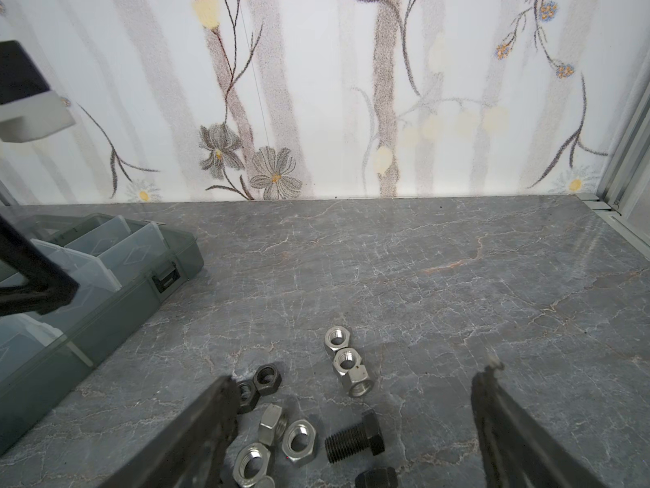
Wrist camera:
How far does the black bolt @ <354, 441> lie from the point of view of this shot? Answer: Roughly 19.7 centimeters.
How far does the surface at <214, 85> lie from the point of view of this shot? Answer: Roughly 45.6 centimeters.
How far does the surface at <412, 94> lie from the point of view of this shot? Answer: Roughly 41.8 centimeters.
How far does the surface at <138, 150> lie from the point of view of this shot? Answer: Roughly 53.8 centimeters.
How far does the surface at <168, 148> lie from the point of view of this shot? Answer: Roughly 52.8 centimeters.
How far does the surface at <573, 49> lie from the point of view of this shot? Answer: Roughly 35.8 centimeters.
